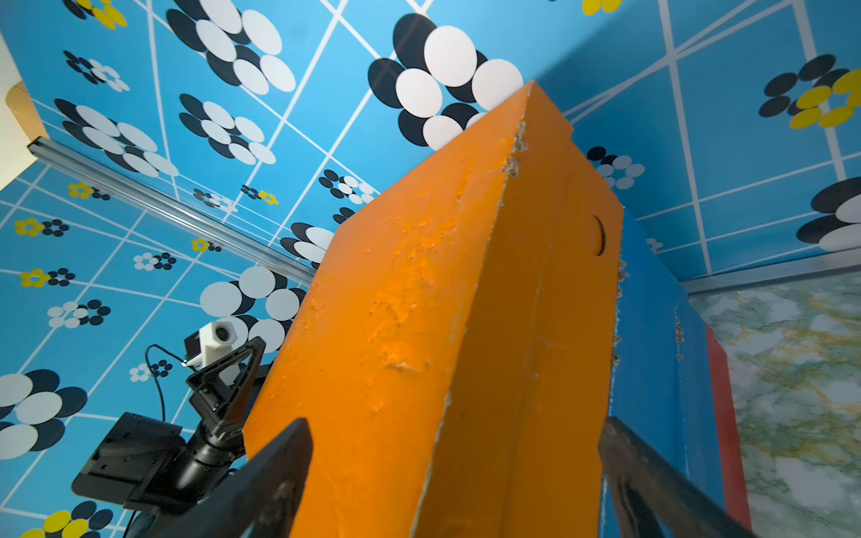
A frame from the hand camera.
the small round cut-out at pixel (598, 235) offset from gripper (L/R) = Right by 97 millimeters
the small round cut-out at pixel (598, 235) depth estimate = 198 millimeters
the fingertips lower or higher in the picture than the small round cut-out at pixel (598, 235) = Lower
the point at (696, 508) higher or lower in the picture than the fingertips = Lower
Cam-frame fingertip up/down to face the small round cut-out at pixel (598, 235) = Up
